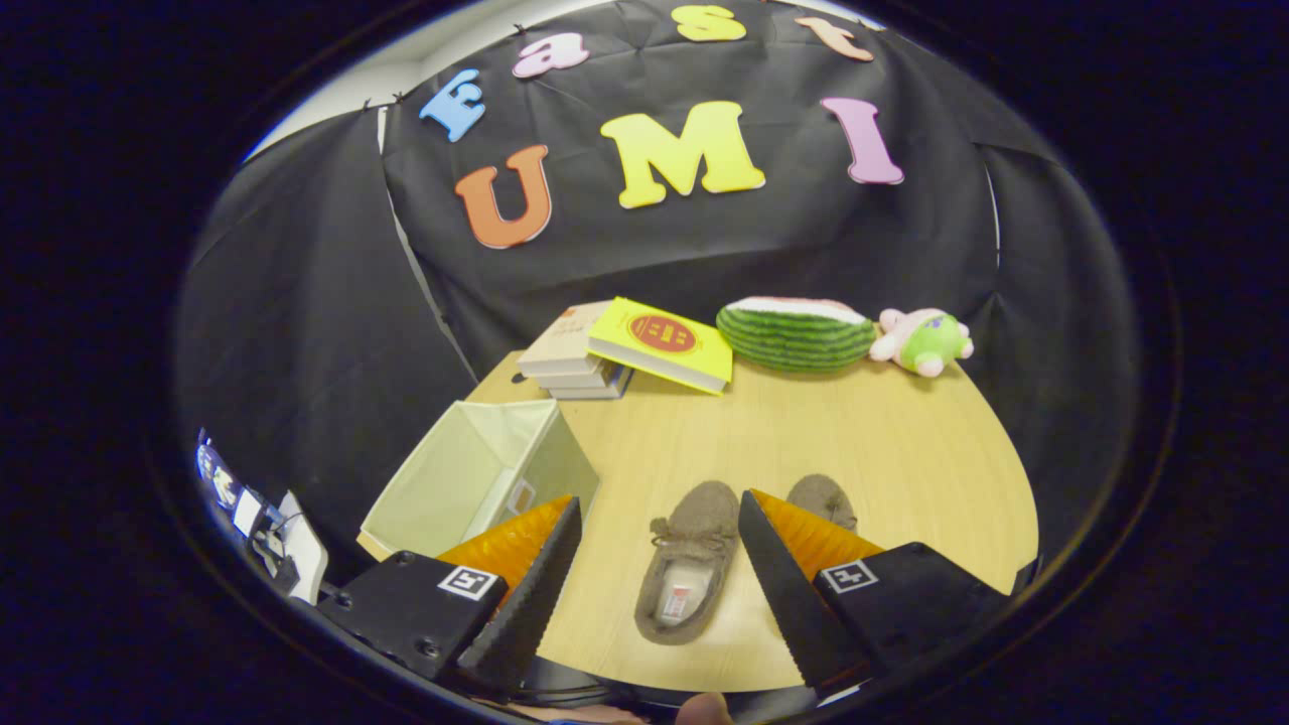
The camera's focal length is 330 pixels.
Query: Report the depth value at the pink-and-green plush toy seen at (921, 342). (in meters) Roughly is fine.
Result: 0.44 meters
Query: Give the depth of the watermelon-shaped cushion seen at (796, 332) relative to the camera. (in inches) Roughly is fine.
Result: 20 inches
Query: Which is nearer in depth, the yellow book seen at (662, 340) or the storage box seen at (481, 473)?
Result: The storage box
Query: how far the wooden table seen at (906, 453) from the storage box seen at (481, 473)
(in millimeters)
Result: 641 millimeters
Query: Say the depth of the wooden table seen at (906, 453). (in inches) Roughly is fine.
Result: 14 inches
